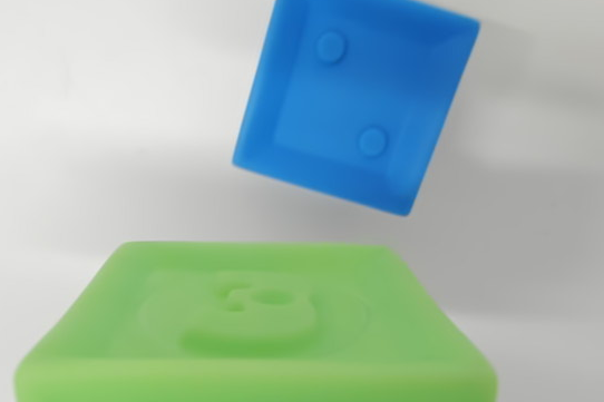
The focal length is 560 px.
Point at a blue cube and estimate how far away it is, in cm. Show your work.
Location: (361, 69)
Edges: (259, 62), (445, 119)
Apparent span = √((445 - 259)² + (119 - 62)²) = 195 px
Physical span ≈ 5.2 cm
Distance = focal length × physical span / apparent span = 560 × 5.2 / 195 = 14.9 cm
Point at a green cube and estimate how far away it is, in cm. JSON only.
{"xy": [220, 384], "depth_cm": 7.0}
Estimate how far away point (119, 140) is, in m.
0.20
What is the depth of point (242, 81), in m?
0.20
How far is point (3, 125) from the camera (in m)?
0.20
